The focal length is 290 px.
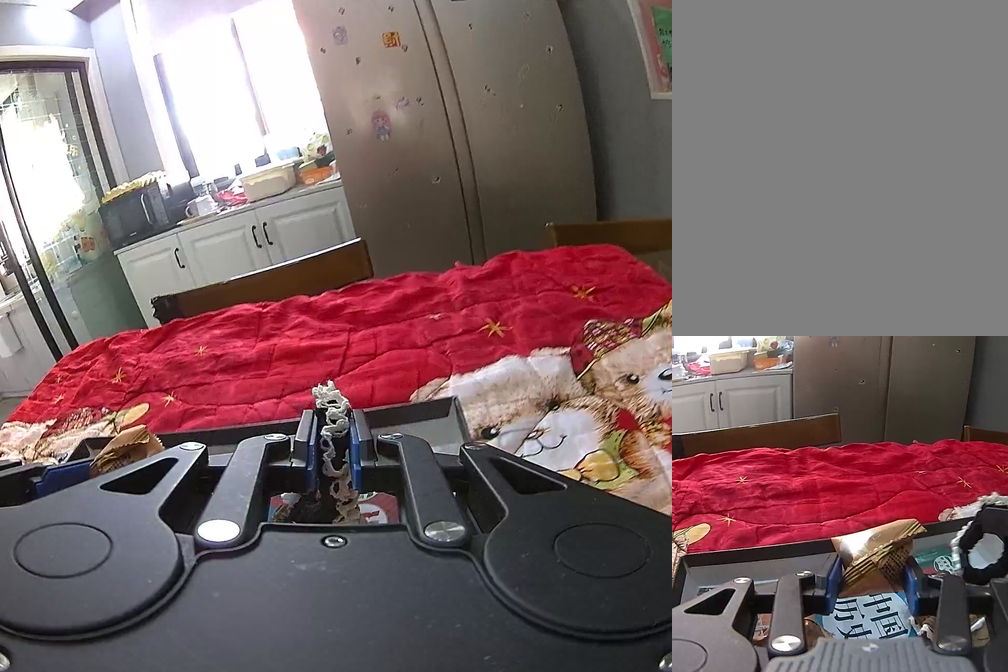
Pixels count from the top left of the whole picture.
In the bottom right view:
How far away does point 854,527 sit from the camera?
12.83 inches

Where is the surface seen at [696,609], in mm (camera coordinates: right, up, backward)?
(-46, -33, -78)

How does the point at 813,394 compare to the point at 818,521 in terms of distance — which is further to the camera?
the point at 813,394

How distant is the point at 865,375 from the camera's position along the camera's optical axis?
1233 millimetres

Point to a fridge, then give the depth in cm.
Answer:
(886, 345), 116.8 cm

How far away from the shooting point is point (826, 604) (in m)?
0.106

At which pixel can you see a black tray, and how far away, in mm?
[752,556], 242 mm

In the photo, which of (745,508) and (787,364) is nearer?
(745,508)

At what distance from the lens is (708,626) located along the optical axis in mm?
66

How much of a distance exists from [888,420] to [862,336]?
439 mm

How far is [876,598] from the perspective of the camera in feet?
0.776

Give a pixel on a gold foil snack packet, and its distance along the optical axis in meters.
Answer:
(878, 552), 0.137 meters

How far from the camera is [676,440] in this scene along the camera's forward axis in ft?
1.968

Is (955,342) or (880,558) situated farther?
(955,342)

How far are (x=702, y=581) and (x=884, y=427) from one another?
1.283 m

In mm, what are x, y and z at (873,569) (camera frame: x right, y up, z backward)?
(16, -31, -134)

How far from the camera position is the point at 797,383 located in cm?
121.1

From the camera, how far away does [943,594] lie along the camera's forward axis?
3.34 inches

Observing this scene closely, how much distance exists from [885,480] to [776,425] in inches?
13.94

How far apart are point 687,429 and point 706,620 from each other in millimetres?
1804
